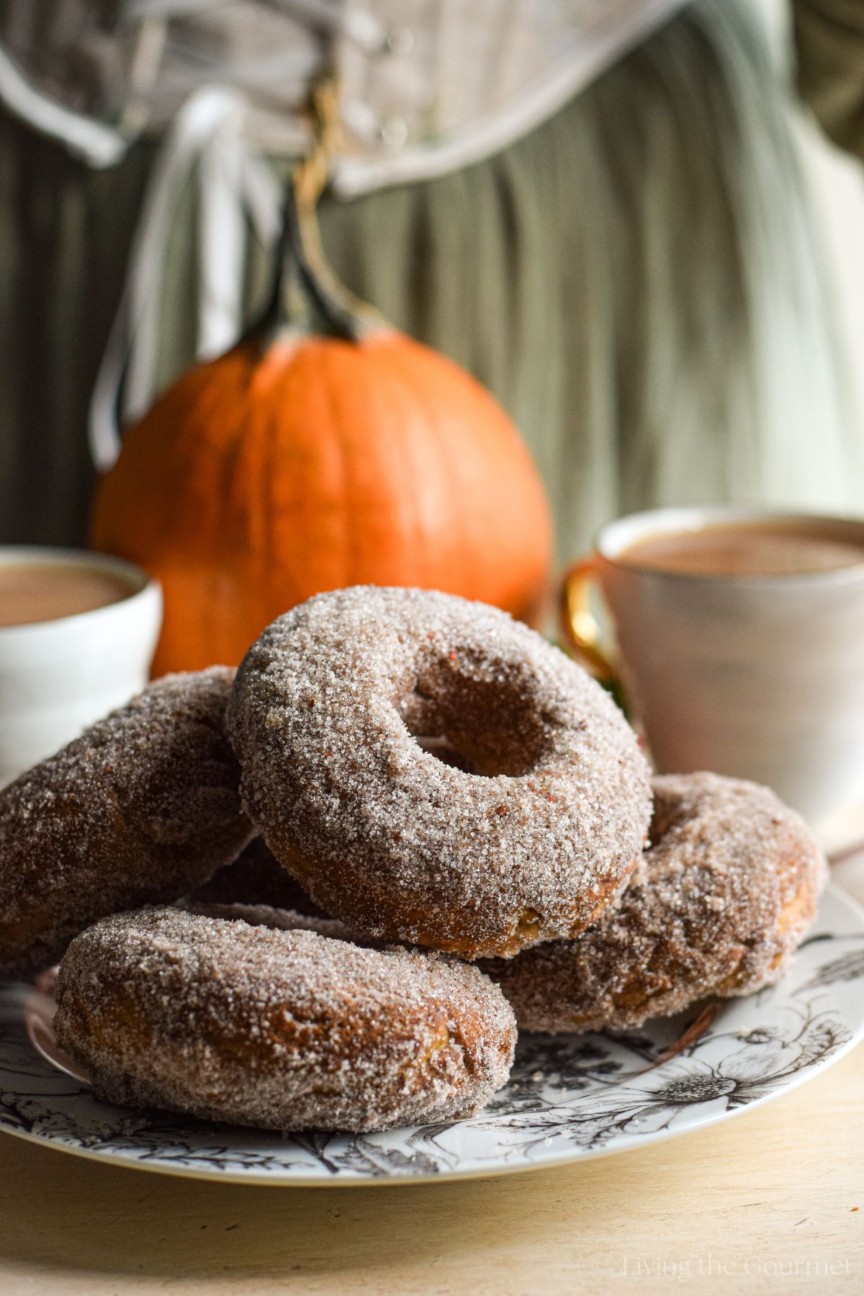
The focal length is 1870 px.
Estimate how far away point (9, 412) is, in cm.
71.1
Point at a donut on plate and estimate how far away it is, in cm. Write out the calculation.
Pixel: (280, 1025)
Opposite edges: (58, 998), (509, 1053)
Span in pixels = sqrt((509 - 58)^2 + (1053 - 998)^2) = 454 px
Actual span ≈ 8.7 cm
Distance = focal length * actual span / span in pixels = 1870 * 8.7 / 454 = 35.8 cm
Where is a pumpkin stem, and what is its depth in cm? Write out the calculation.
Pixel: (309, 284)
Opposite edges: (286, 187), (328, 336)
Span in pixels = sqrt((328 - 286)^2 + (336 - 187)^2) = 155 px
Actual span ≈ 4.8 cm
Distance = focal length * actual span / span in pixels = 1870 * 4.8 / 155 = 57.9 cm
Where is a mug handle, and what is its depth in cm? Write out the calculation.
Pixel: (585, 622)
Opposite edges: (569, 567), (601, 683)
Span in pixels = sqrt((601 - 569)^2 + (683 - 567)^2) = 120 px
Actual span ≈ 3.6 cm
Distance = focal length * actual span / span in pixels = 1870 * 3.6 / 120 = 56.1 cm
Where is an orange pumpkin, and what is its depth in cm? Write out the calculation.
Pixel: (320, 476)
Opposite edges: (99, 499), (526, 453)
Span in pixels = sqrt((526 - 99)^2 + (499 - 453)^2) = 429 px
Actual span ≈ 12.8 cm
Distance = focal length * actual span / span in pixels = 1870 * 12.8 / 429 = 55.8 cm
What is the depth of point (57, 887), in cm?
39.1
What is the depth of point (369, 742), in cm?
38.0
